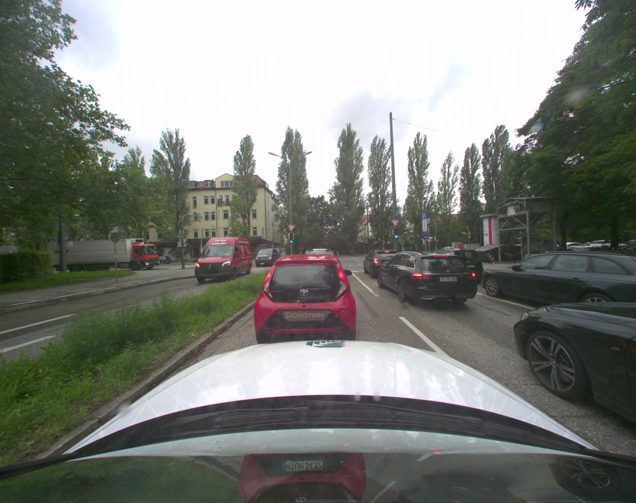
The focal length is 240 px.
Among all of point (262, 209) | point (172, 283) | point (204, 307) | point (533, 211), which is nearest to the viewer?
point (204, 307)

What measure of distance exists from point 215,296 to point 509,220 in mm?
19490

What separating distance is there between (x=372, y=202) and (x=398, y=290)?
44839 millimetres

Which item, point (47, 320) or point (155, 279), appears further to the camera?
point (155, 279)

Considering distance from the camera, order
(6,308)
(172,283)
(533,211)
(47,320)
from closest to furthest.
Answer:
(47,320) → (6,308) → (172,283) → (533,211)

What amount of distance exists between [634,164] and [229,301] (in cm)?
1318

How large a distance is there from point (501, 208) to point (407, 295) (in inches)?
584

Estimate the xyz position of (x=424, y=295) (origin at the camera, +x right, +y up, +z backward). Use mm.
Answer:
(2519, -1106, -5853)

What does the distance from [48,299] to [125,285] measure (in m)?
3.53

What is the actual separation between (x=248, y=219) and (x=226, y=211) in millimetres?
14678

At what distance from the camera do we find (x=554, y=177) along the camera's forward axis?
15843mm

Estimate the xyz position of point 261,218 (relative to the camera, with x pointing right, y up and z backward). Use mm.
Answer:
(-15279, 7740, -59868)

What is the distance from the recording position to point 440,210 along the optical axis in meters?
60.5

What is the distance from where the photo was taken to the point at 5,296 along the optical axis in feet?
32.1

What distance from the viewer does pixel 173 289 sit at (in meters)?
10.8

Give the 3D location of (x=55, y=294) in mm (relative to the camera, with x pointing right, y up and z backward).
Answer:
(-11325, -1841, -10098)

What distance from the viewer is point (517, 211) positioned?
15.3 metres

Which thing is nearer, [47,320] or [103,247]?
[47,320]

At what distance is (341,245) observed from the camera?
60836 millimetres

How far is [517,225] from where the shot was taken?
16.0m

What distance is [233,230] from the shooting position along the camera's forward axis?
5001 cm

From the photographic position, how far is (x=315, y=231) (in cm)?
5995

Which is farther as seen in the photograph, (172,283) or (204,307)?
(172,283)
